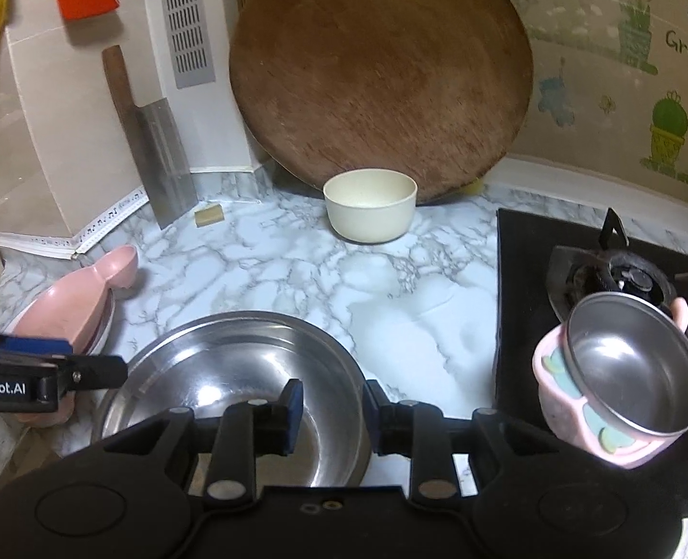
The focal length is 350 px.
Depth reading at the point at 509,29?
approx. 302 mm

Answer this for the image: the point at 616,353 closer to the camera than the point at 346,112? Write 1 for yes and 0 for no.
1

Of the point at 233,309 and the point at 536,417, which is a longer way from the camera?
the point at 233,309

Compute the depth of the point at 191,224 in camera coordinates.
approx. 520 mm

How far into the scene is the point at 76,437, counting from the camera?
approx. 236 mm

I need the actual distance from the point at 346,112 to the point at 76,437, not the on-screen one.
approx. 475 mm

